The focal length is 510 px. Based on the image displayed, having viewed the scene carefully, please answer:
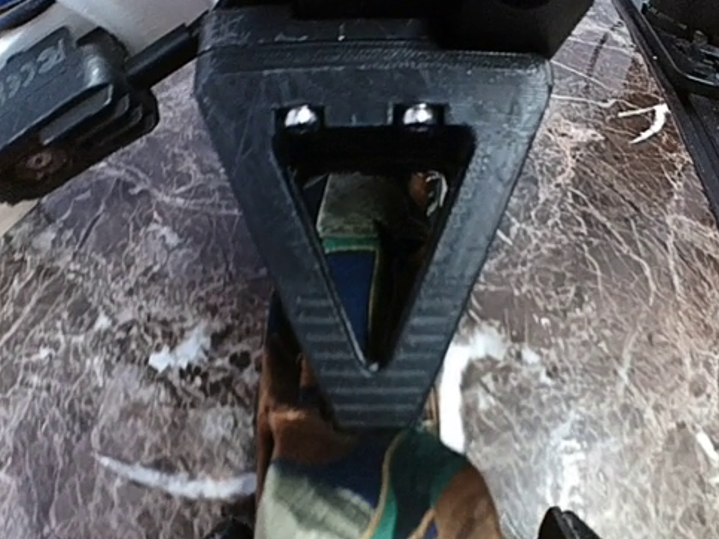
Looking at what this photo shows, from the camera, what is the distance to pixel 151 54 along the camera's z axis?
106mm

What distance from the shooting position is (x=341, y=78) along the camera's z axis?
0.278 feet

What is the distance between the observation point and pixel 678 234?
0.160 meters

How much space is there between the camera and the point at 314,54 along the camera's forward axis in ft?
0.277

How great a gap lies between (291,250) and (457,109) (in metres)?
0.039

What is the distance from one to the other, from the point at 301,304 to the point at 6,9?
18.09 inches

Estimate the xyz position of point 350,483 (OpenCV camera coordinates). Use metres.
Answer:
(-0.002, 0.037, 0.083)

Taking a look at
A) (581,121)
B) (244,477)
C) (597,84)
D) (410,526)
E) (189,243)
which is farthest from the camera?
(597,84)

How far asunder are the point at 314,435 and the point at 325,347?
0.017 m

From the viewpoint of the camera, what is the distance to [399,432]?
0.315ft

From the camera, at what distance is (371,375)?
0.095m

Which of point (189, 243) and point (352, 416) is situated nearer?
point (352, 416)

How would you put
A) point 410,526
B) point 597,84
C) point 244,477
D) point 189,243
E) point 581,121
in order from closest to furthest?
point 410,526
point 244,477
point 189,243
point 581,121
point 597,84

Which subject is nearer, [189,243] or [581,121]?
[189,243]

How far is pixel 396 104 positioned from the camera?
85mm

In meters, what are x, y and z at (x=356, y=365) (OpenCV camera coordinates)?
(-0.001, 0.018, 0.095)

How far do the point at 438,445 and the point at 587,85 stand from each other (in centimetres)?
21.5

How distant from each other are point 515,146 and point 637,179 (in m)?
0.128

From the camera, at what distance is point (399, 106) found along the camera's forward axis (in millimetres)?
85

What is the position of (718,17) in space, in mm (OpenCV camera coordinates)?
(235, -169, 251)

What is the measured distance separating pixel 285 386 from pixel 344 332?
19 millimetres

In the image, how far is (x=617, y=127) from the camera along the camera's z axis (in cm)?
20.6

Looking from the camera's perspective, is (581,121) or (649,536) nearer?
(649,536)
